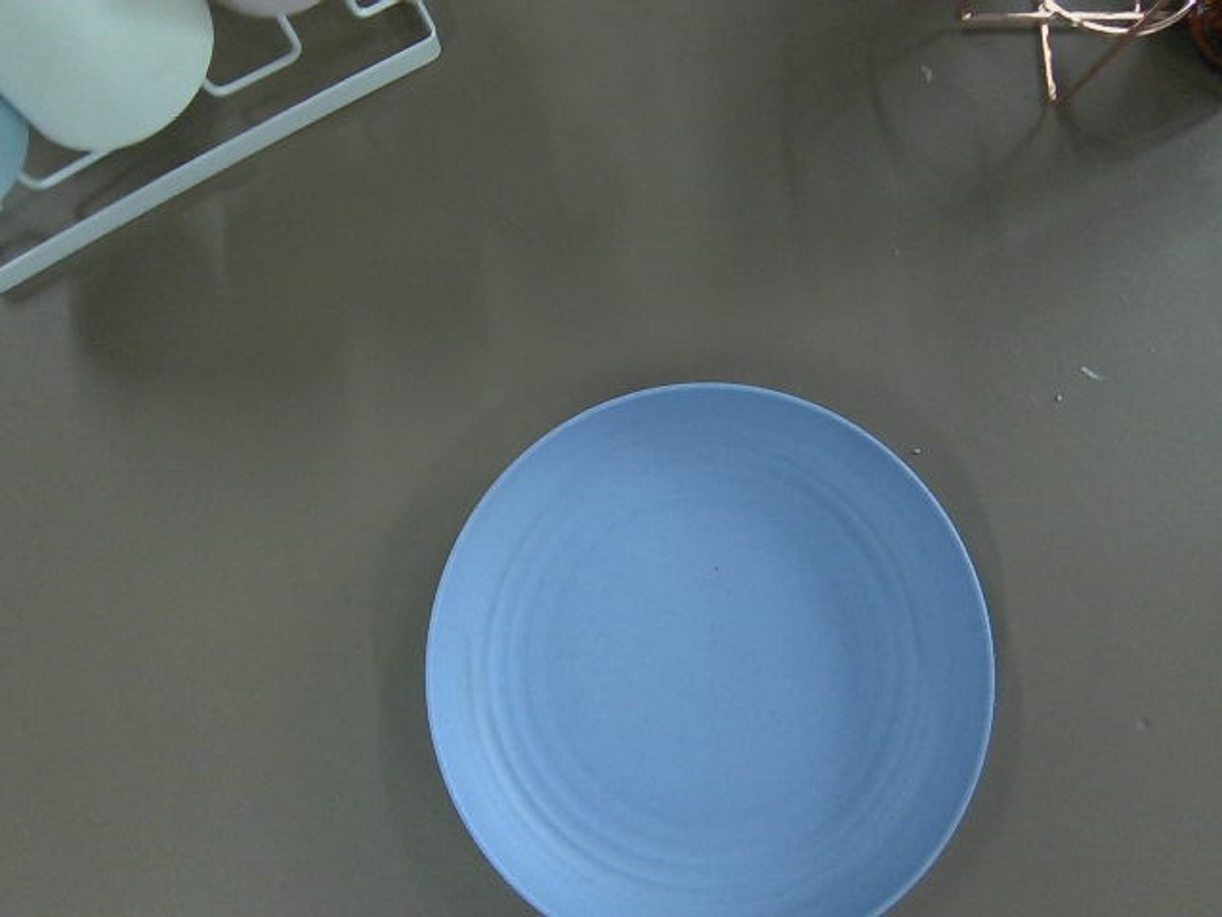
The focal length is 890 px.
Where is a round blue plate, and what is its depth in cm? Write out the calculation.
Position in the image: (711, 648)
Edges: (428, 650), (990, 650)
Size in the image = 990 - 428 = 562 px
Physical size ~ 22.7 cm
Distance from the camera = focal length * physical size / size in the image = 890 * 22.7 / 562 = 35.9 cm
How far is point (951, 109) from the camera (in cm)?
41.0
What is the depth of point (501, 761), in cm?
36.3
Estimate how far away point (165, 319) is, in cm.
39.1
